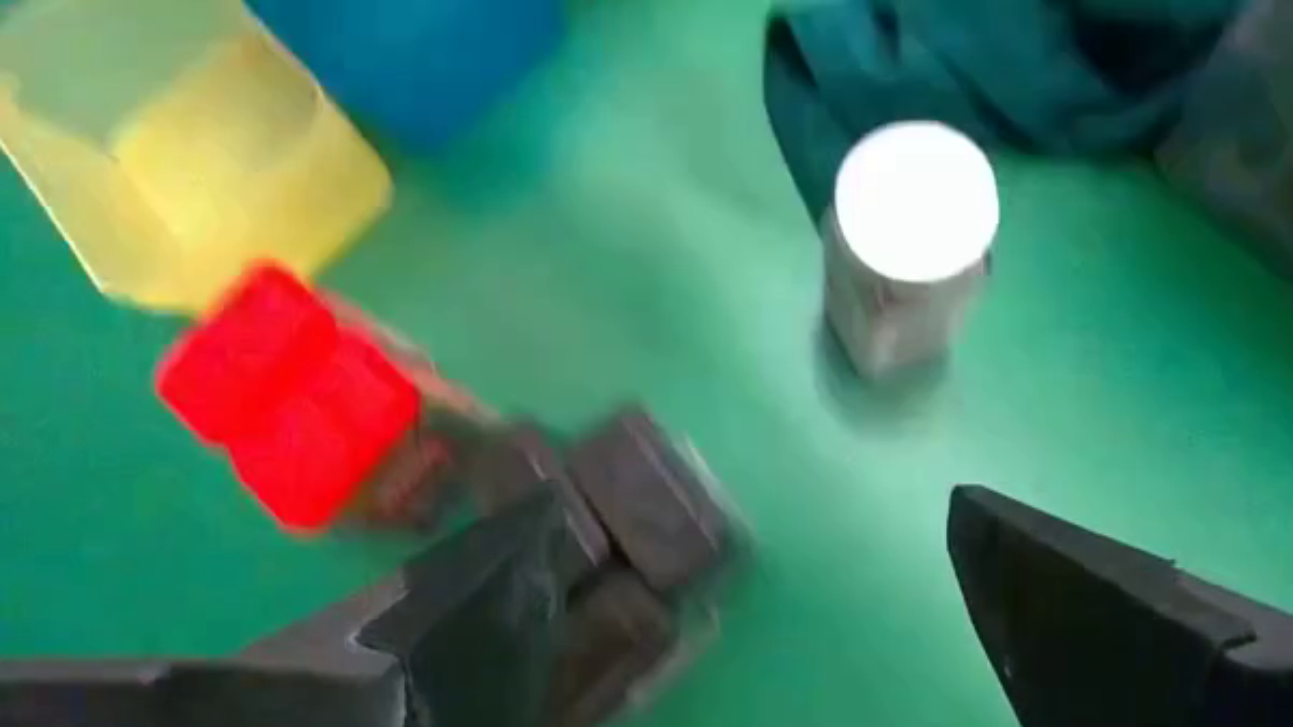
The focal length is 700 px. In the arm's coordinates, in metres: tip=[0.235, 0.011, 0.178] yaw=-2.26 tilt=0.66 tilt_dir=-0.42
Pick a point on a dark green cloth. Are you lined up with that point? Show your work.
Dark green cloth: at (1055, 76)
Spot straight below the gripper: (812, 559)
Gap right in the picture ~ 0.109 m
Gap up in the picture ~ 0.192 m
Picture right, in the arm's axes = (cos(yaw), sin(yaw)) = (cos(-2.26), sin(-2.26)) = (-0.636, -0.772)
Picture up, in the arm's axes = (-sin(yaw), cos(yaw)) = (0.772, -0.636)
Move = gap right * picture right + gap up * picture up = 0.109 * (-0.636, -0.772) + 0.192 * (0.772, -0.636) = (0.079, -0.206) m
Goal = tip + move = (0.235, 0.011) + (0.079, -0.206) = (0.314, -0.195) m
Length of the move = sqrt(0.079**2 + (-0.206)**2) = 0.221 m
Lined up (within 0.02 m)? 0.221 >= 0.02, so no
